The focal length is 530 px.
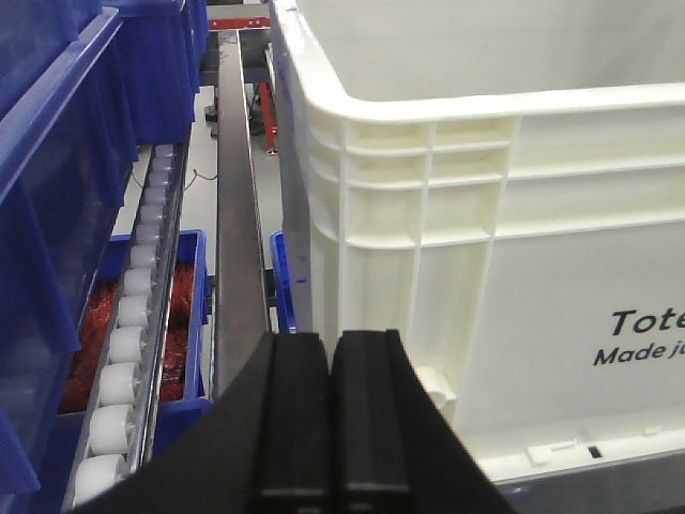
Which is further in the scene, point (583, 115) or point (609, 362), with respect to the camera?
point (609, 362)

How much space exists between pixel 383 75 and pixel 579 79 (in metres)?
0.181

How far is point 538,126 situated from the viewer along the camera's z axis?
0.170 m

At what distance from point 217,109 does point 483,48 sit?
0.381 meters

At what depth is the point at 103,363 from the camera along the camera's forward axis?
1.249ft

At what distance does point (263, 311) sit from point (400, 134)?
0.241 meters

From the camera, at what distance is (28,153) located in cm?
28.2

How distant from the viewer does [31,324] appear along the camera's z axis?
32.2cm

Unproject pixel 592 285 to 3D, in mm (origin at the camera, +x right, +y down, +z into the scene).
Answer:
(111, 22, 227)

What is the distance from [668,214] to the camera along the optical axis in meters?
0.205

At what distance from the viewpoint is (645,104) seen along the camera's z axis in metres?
0.171

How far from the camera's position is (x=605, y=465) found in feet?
0.966

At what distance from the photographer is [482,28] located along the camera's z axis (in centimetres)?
43.4

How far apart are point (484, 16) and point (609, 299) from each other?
0.281m

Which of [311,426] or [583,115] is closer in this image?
[311,426]

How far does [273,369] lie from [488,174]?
110 millimetres

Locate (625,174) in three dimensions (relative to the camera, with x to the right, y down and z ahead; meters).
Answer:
(0.105, -0.021, 0.190)

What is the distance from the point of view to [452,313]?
21.9 centimetres

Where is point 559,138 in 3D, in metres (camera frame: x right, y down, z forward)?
(0.075, -0.031, 0.175)

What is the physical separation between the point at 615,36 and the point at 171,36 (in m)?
0.441

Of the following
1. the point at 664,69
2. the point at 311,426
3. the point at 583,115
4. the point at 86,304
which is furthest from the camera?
the point at 664,69

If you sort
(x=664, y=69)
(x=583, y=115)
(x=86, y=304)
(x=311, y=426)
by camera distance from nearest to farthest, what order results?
1. (x=311, y=426)
2. (x=583, y=115)
3. (x=86, y=304)
4. (x=664, y=69)

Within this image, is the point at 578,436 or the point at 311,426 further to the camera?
the point at 578,436
